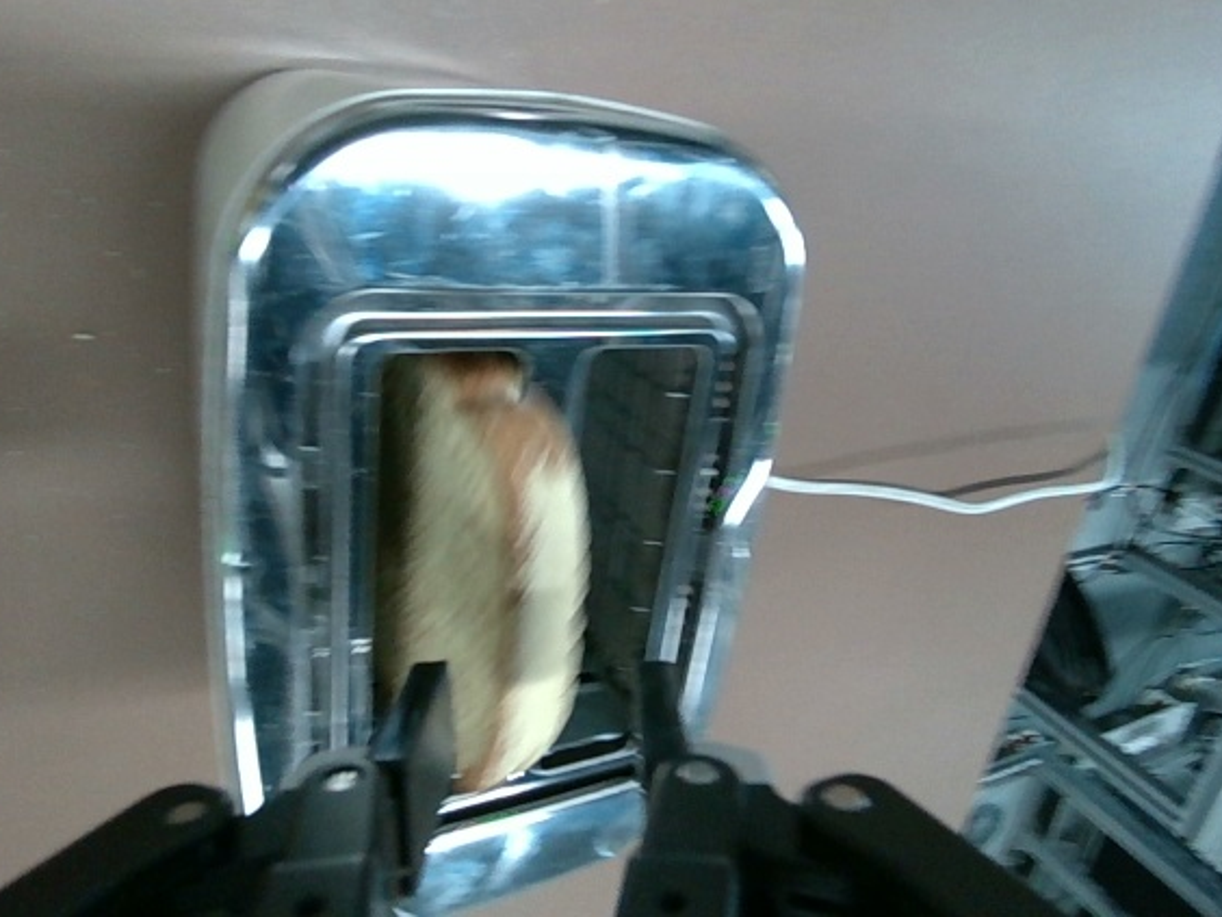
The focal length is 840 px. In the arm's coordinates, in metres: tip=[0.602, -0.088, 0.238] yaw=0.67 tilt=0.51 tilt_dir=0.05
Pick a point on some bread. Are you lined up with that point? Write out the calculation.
Bread: pixel (484, 495)
Spot straight below the gripper: (489, 614)
Offset right in the picture ~ 0.004 m
Offset up in the picture ~ 0.024 m
Picture right, in the arm's axes = (cos(yaw), sin(yaw)) = (cos(0.67), sin(0.67)) = (0.784, 0.621)
Picture up, in the arm's axes = (-sin(yaw), cos(yaw)) = (-0.621, 0.784)
Move = offset right * picture right + offset up * picture up = 0.004 * (0.784, 0.621) + 0.024 * (-0.621, 0.784) = (-0.012, 0.021) m
Target = tip + move = (0.602, -0.088) + (-0.012, 0.021) = (0.590, -0.067) m
Distance to move = sqrt((-0.012)**2 + 0.021**2) = 0.024 m
Lined up (within 0.02 m)? 0.024 >= 0.02, so no
